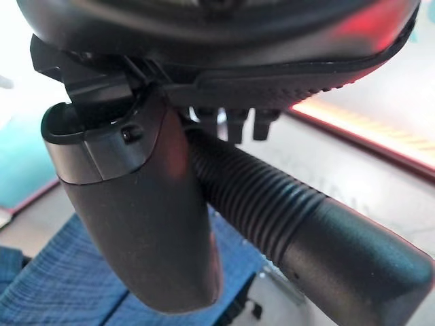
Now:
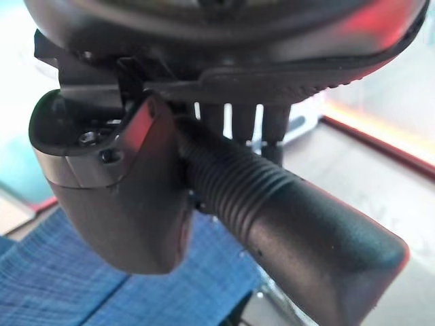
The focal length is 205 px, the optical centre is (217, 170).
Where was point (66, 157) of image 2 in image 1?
moved
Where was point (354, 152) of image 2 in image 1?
hidden
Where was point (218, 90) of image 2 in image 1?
on the gripper
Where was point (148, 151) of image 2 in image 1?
moved
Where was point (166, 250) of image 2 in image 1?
on the gripper
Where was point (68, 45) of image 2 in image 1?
on the gripper
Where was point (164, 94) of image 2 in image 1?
moved
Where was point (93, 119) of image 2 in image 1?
moved
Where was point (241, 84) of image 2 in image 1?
on the gripper
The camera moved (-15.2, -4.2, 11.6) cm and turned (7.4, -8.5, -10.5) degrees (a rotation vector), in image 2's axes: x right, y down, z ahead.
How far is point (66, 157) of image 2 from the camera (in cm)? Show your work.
Match in image 1: it moved, so can't triangulate
Estimated depth ~ 5.3 cm
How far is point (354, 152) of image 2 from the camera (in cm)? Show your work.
Match in image 1: hidden, so can't triangulate
Estimated depth ~ 72.9 cm
